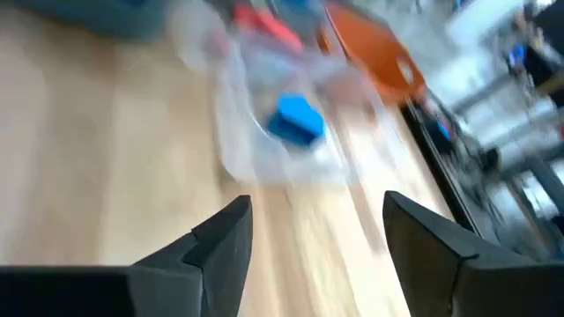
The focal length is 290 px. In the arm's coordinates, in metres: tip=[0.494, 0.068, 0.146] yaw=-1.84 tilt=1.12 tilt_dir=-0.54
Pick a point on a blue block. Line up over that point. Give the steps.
Blue block: pixel (295, 119)
Spot straight below the gripper: (202, 296)
Offset right in the image ≈ 0.057 m
Offset up in the image ≈ 0.181 m
Image right, in the arm's axes = (cos(yaw), sin(yaw)) = (cos(-1.84), sin(-1.84)) = (-0.266, -0.964)
Image up, in the arm's axes = (-sin(yaw), cos(yaw)) = (0.964, -0.266)
Move = offset right × image right + offset up × image up = 0.057 × (-0.266, -0.964) + 0.181 × (0.964, -0.266) = (0.159, -0.103) m
New position = tip + move = (0.494, 0.068) + (0.159, -0.103) = (0.653, -0.035) m
Length of the move = √(0.159² + (-0.103)²) = 0.189 m
Lined up to begin with (within 0.02 m)? 0.189 ≥ 0.02, so no
